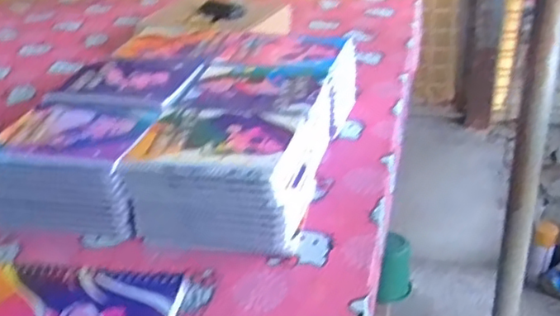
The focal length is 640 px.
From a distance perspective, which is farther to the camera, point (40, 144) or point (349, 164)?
point (349, 164)

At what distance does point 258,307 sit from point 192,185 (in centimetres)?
16.3

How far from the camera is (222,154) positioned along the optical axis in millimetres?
784

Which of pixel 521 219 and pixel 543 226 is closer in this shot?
pixel 521 219

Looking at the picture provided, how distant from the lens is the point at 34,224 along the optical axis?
2.776ft

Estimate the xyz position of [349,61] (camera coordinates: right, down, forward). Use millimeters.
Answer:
(122, -168, 1108)

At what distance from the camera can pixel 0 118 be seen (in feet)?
3.990

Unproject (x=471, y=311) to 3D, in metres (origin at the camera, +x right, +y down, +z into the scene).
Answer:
(0.605, 0.485, 1.999)

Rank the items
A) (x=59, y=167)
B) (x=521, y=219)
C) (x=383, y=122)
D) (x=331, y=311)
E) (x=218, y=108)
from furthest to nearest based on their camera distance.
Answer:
(x=521, y=219) > (x=383, y=122) > (x=218, y=108) > (x=59, y=167) > (x=331, y=311)

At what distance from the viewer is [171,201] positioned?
30.34 inches

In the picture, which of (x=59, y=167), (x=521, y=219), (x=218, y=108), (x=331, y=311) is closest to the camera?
(x=331, y=311)

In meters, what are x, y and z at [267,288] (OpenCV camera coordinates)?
(-0.015, 0.152, 0.741)

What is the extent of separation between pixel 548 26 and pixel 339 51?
31.03 inches

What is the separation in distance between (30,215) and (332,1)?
1.192 meters

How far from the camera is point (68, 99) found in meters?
0.958

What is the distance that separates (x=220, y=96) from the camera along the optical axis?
945 millimetres

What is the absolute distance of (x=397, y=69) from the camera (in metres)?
1.329

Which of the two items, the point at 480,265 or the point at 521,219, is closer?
the point at 521,219

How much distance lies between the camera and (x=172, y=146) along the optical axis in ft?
2.658

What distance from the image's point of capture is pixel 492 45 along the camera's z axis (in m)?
1.868

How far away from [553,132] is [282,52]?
4.210 ft

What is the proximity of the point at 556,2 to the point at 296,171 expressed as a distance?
955 mm

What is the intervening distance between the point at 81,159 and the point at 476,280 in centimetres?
165.4
